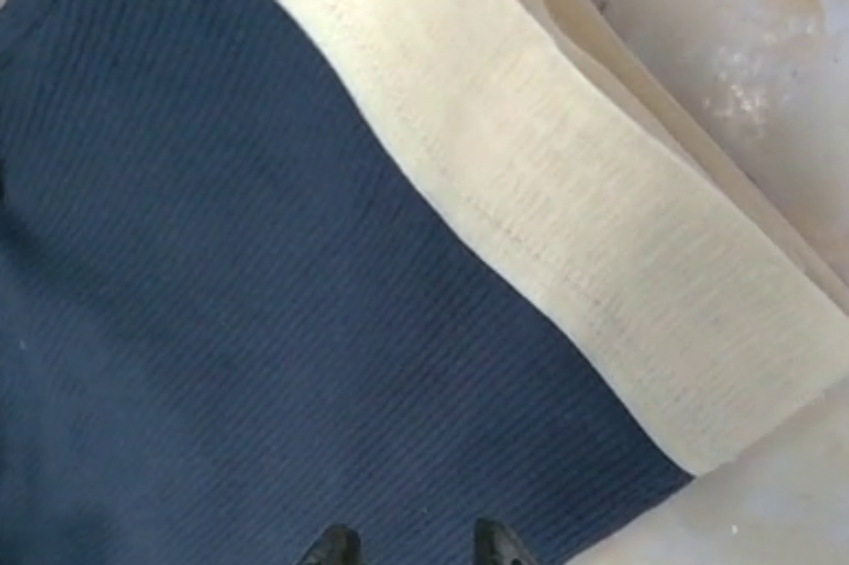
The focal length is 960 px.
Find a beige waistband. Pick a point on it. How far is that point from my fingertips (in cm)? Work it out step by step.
Where the fingertips would meet: at (417, 540), depth ~ 14.9 cm
Beige waistband: at (535, 133), depth ~ 14.0 cm
Forward = object depth - fingertip depth = 14.0 - 14.9 = -0.9 cm
Right of the fingertips ~ 1.8 cm
Down from the fingertips ~ -6.1 cm
Total distance = sqrt(forward**2 + right**2 + down**2) = sqrt((-0.9)**2 + 1.8**2 + (-6.1)**2) = 6.4 cm
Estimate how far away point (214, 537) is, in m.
0.219
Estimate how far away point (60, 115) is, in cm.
19.1
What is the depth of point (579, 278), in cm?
14.7
